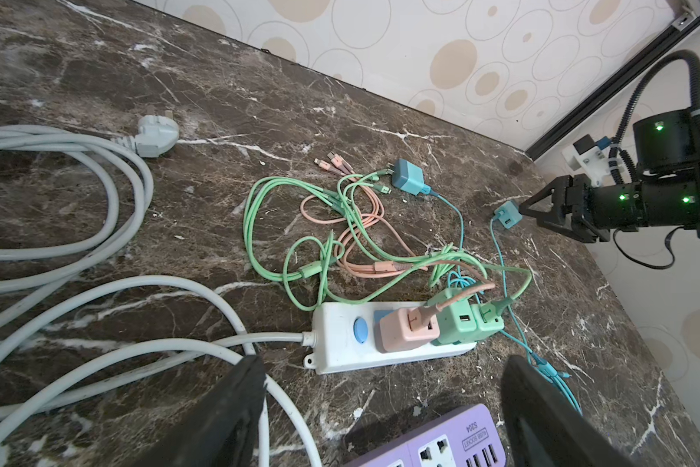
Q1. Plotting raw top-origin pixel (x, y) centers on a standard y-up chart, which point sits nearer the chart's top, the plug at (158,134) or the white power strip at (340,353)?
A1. The white power strip

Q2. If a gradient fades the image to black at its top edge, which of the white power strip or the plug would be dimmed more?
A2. The plug

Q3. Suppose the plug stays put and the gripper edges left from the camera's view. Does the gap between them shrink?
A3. Yes

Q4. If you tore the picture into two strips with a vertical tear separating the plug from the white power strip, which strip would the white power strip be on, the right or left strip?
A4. Right

